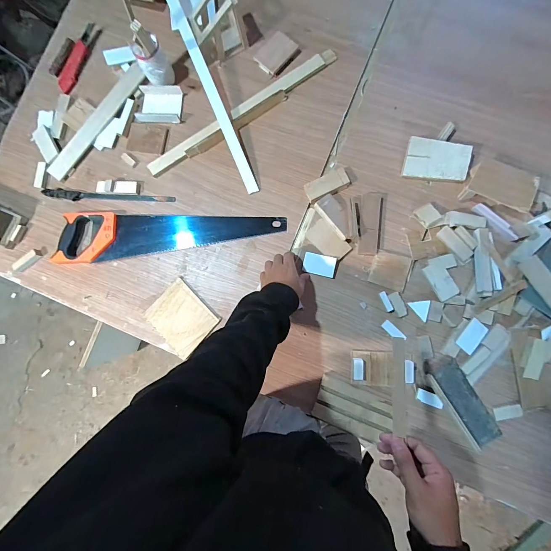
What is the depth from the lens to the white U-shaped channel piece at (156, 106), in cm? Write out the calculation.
Opposite edges: (134, 115), (182, 115)
Physical span parallel to the image plane ≈ 11.4 cm
Span in the image = 182 - 134 = 48 px
Focal length ≈ 290 px
Depth = focal length · physical span / span in the image = 290 · 11.4 / 48 = 68.9 cm
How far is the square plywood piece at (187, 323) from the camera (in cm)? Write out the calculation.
Opposite edges: (159, 296), (202, 339)
Physical span parallel to the image plane ≈ 13.6 cm
Span in the image = √((202 - 159)² + (339 - 296)²) = 61 px
Depth = focal length · physical span / span in the image = 290 · 13.6 / 61 = 64.7 cm
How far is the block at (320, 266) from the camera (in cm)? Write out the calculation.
Opposite edges: (302, 261), (337, 268)
Physical span parallel to the image plane ≈ 7.6 cm
Span in the image = √((337 - 302)² + (268 - 261)²) = 36 px
Depth = focal length · physical span / span in the image = 290 · 7.6 / 36 = 61.2 cm
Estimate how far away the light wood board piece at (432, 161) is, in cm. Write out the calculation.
Opposite edges: (405, 155), (469, 165)
Physical span parallel to the image plane ≈ 13.8 cm
Span in the image = √((469 - 405)² + (165 - 155)²) = 65 px
Depth = focal length · physical span / span in the image = 290 · 13.8 / 65 = 61.6 cm
